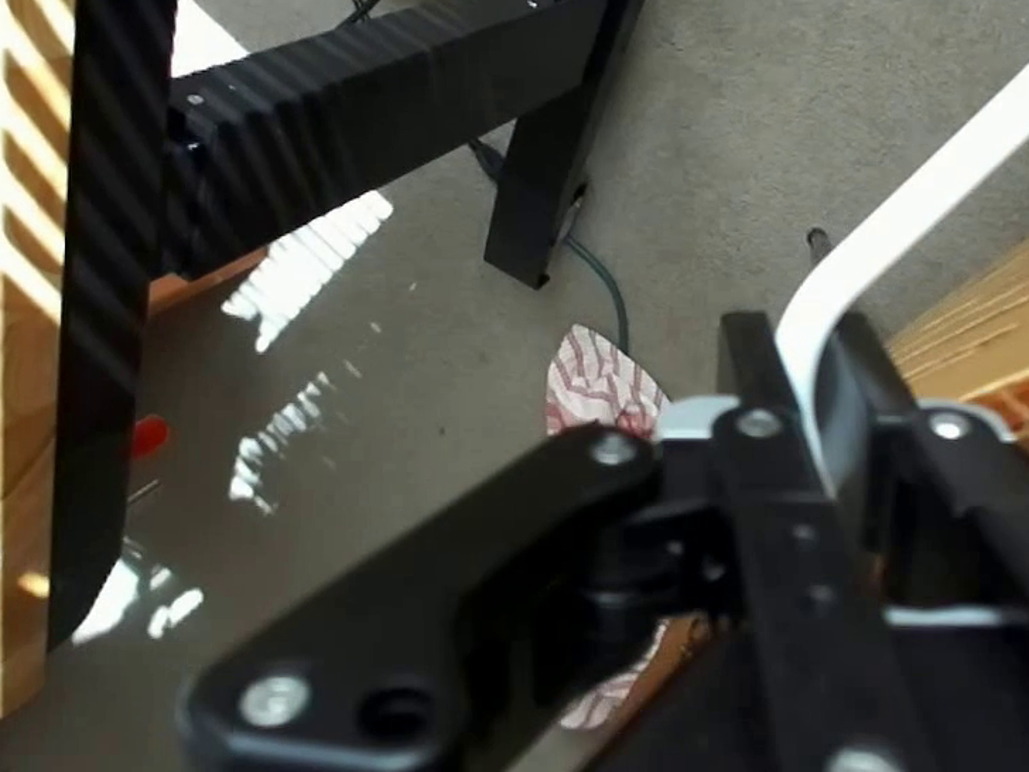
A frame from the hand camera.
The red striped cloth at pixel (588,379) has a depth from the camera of 1241 millimetres.
